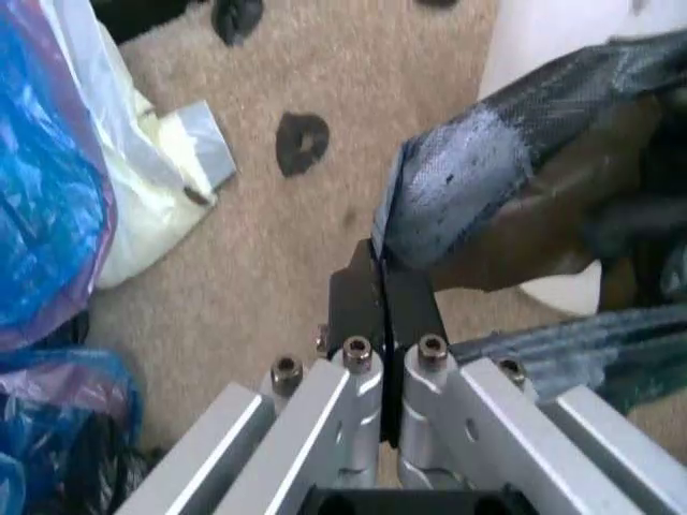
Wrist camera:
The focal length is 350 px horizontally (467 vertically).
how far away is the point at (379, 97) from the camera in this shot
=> 40.0 cm
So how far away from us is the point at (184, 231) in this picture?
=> 36.3 cm
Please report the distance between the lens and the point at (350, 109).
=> 39.8 cm
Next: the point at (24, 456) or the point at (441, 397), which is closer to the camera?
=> the point at (441, 397)
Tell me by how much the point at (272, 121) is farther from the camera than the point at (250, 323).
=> 5.7 cm
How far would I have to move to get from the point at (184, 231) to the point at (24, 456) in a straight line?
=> 18.5 cm
